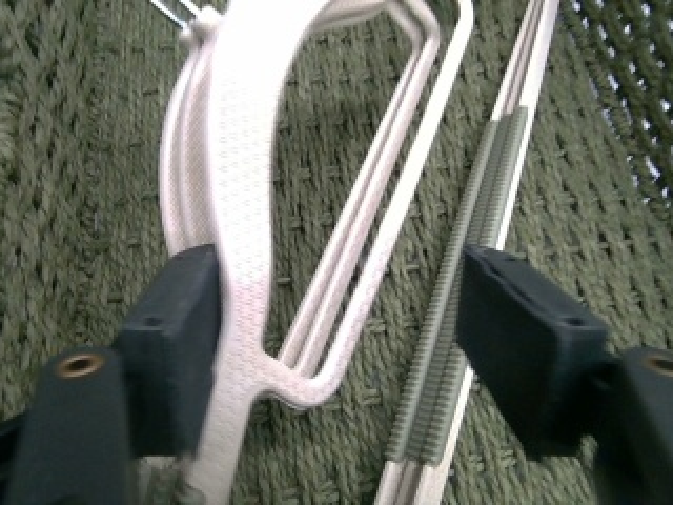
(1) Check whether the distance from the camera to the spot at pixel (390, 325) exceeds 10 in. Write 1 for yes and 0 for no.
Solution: 0
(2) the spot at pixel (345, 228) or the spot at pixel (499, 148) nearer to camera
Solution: the spot at pixel (345, 228)
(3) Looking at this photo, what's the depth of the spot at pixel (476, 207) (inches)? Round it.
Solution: 8 in
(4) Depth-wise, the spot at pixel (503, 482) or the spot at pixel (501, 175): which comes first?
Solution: the spot at pixel (503, 482)
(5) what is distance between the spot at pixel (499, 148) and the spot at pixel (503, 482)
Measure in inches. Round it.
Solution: 6 in
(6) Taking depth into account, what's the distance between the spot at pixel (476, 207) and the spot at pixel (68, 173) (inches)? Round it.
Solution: 6 in
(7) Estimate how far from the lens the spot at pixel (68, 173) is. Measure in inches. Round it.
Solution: 6 in
